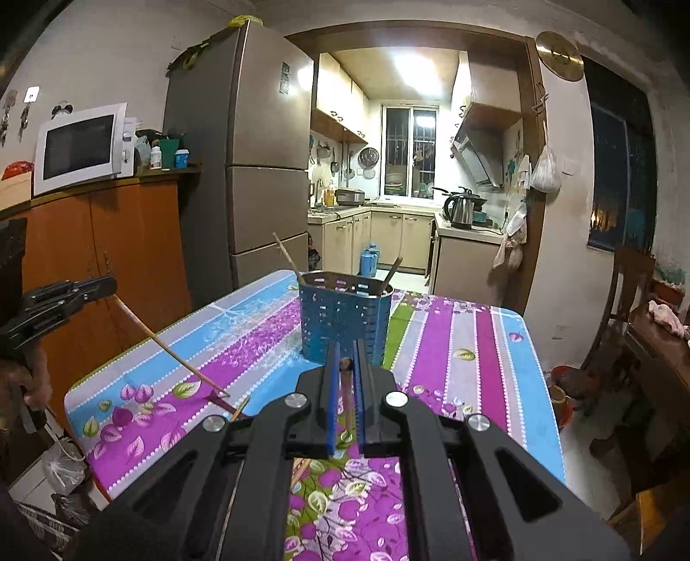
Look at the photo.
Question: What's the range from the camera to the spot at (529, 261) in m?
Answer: 1.25 m

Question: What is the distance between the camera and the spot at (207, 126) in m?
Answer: 0.85 m

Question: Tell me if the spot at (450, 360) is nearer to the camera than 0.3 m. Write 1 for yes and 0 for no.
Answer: 0

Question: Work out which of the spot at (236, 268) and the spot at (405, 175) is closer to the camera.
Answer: The spot at (236, 268)

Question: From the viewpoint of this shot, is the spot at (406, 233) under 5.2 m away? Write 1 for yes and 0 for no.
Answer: 1

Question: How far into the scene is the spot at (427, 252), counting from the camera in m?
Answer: 3.08 m

